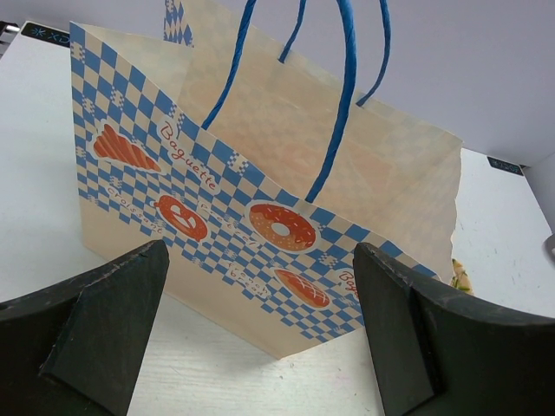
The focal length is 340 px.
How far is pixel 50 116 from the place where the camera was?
47.8cm

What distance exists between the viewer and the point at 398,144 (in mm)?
308

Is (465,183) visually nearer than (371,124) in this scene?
No

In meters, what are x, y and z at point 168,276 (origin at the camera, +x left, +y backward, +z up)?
(0.112, -0.374, -0.071)

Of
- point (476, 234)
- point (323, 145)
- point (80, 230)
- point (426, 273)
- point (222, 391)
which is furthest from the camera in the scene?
point (476, 234)

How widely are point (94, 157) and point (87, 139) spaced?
0.018 m

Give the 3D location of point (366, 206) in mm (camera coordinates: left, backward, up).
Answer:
(-106, -379, 5)

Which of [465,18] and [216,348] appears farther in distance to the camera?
[465,18]

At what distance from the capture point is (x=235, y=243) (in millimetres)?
267

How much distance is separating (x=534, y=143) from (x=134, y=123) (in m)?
0.914

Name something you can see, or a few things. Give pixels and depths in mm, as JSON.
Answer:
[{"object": "paper bag", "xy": [260, 199], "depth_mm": 200}]

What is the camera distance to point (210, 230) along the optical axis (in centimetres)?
27.1

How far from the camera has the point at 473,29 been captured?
560 mm

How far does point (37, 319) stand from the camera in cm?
6.7

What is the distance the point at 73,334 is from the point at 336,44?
62.0 cm

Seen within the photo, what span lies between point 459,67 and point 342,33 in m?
0.233

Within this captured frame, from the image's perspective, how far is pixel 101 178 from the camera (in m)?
0.294

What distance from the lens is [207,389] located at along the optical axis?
377 millimetres
